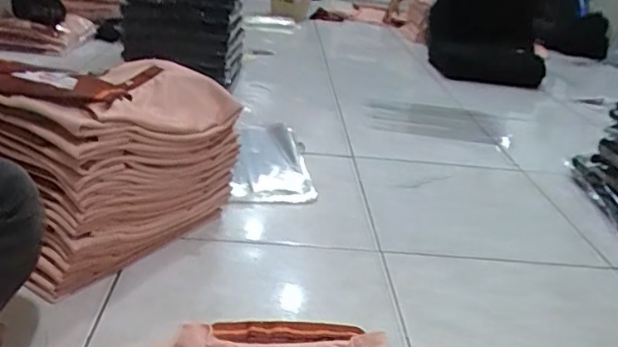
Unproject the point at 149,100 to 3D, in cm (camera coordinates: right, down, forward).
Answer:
(-24.9, -11.4, 85.6)

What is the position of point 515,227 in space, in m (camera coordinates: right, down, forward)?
(0.401, 0.104, 1.078)

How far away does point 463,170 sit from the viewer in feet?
4.248

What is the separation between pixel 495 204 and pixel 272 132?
0.534 meters

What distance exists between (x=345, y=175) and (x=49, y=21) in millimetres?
1656

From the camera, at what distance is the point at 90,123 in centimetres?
66.1

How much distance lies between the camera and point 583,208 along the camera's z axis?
46.86 inches

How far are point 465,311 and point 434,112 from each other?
940 mm

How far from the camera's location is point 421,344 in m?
0.749

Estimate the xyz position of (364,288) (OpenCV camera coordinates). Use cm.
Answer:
(8.2, 17.1, 81.4)

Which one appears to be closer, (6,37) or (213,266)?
(213,266)

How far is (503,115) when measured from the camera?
1.908 metres

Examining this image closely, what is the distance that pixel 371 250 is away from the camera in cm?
90.5

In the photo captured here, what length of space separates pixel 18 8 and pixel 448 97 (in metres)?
1.792

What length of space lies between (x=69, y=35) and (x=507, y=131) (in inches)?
69.38

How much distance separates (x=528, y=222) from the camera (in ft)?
3.596

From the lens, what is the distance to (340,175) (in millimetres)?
1134

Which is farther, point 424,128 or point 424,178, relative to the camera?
point 424,128

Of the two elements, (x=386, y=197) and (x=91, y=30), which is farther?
(x=91, y=30)

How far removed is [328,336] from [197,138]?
0.354 m

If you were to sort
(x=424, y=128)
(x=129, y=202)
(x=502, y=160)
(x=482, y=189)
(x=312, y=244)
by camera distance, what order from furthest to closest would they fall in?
(x=424, y=128)
(x=502, y=160)
(x=482, y=189)
(x=312, y=244)
(x=129, y=202)

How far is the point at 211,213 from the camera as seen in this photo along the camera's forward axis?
0.932 metres

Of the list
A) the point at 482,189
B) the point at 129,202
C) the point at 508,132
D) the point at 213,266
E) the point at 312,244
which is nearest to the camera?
the point at 129,202
